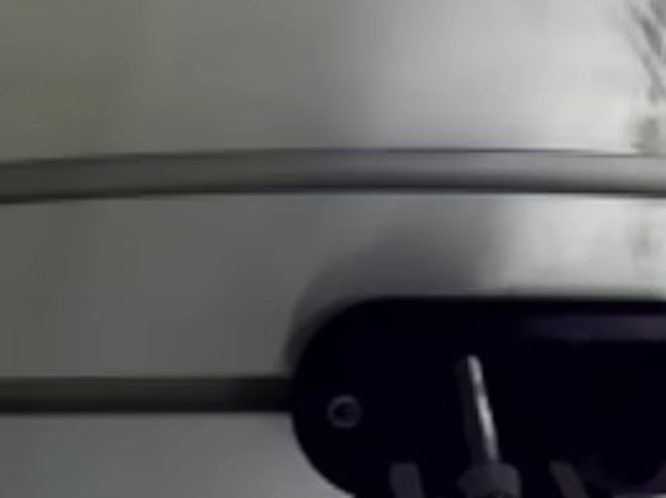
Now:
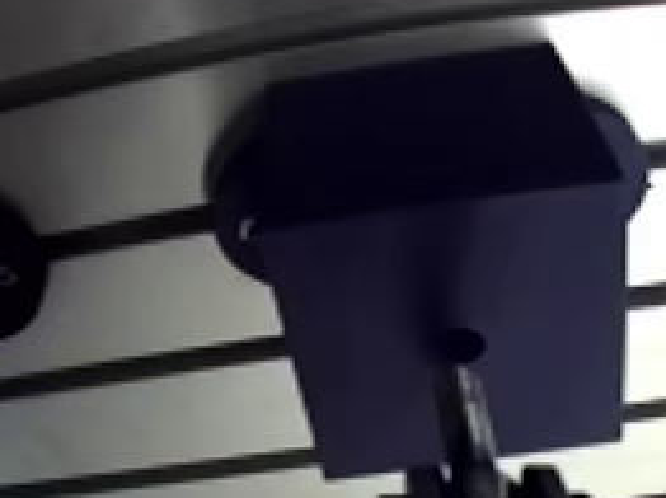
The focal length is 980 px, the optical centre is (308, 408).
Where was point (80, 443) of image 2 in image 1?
out of view
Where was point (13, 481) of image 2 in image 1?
out of view
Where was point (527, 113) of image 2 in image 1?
out of view
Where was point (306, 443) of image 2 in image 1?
out of view
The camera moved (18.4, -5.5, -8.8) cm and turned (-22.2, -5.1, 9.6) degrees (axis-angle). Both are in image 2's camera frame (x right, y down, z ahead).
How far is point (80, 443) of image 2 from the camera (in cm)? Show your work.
Same point in image 1: out of view, so can't triangulate
Depth by eye ≈ 33.3 cm
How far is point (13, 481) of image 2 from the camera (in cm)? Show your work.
Same point in image 1: out of view, so can't triangulate
Depth by eye ≈ 34.8 cm
